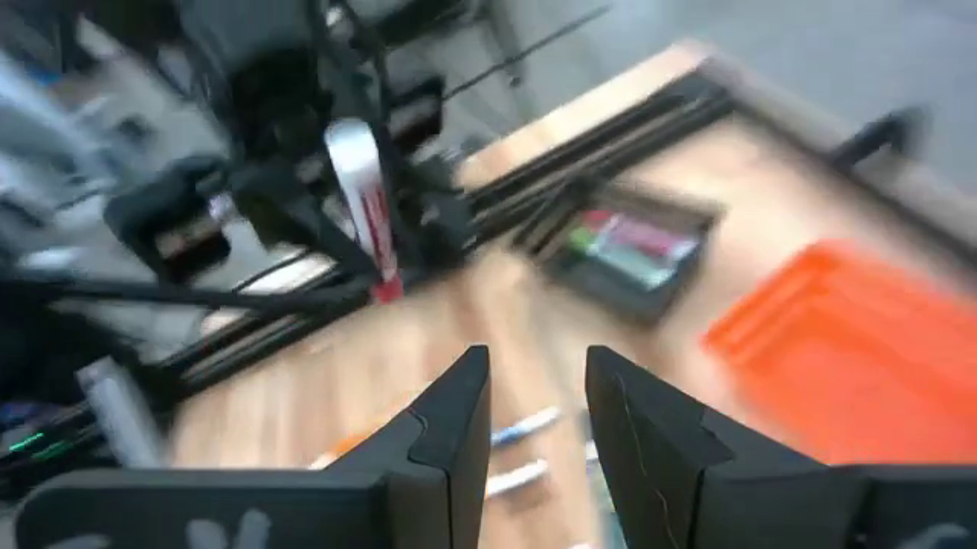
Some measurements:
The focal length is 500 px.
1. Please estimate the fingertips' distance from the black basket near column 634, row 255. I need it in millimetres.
Around 349 millimetres, I'd say.
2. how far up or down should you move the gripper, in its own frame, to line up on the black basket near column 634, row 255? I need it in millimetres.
Move 80 millimetres down.
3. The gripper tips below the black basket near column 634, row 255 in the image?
Yes.
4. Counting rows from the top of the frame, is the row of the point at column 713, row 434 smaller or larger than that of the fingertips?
The row number is larger for the point at column 713, row 434.
